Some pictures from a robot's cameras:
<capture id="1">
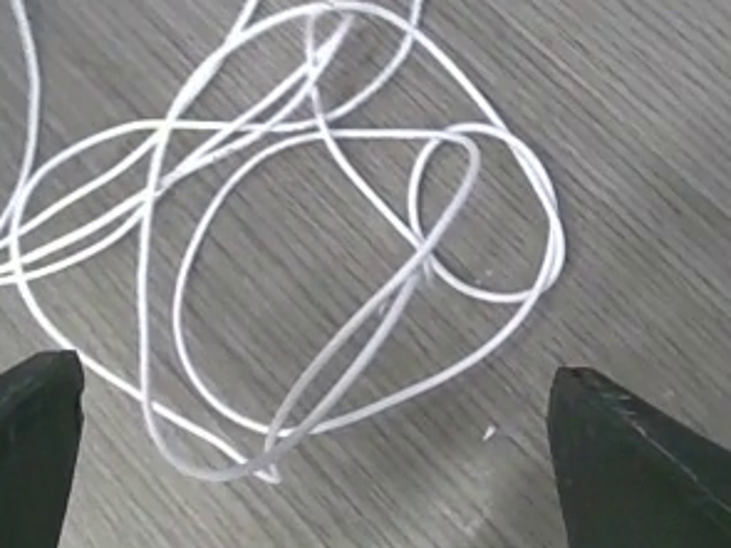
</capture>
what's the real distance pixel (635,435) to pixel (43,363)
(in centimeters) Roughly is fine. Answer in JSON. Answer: {"estimate_cm": 8}
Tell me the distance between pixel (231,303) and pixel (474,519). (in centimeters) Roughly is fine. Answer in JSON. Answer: {"estimate_cm": 7}
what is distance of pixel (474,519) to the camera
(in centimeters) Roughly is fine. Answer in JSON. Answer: {"estimate_cm": 20}
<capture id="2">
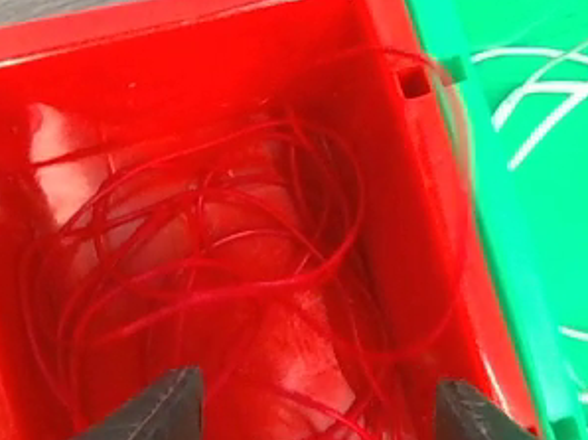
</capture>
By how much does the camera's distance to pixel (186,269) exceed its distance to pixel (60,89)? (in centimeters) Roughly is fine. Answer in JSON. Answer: {"estimate_cm": 5}
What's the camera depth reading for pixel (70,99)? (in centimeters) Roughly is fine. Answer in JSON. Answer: {"estimate_cm": 20}
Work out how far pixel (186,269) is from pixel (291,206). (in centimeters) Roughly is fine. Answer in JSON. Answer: {"estimate_cm": 4}
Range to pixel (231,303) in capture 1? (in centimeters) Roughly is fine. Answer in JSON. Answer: {"estimate_cm": 22}
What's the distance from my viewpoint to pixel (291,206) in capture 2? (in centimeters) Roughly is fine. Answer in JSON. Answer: {"estimate_cm": 25}
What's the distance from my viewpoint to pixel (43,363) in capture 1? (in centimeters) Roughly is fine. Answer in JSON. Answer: {"estimate_cm": 14}
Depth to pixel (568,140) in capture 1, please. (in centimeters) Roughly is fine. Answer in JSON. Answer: {"estimate_cm": 20}
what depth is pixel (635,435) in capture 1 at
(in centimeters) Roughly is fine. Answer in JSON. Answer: {"estimate_cm": 11}
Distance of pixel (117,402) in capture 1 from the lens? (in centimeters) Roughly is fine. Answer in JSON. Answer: {"estimate_cm": 23}
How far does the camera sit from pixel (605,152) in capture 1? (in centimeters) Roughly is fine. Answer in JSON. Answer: {"estimate_cm": 20}
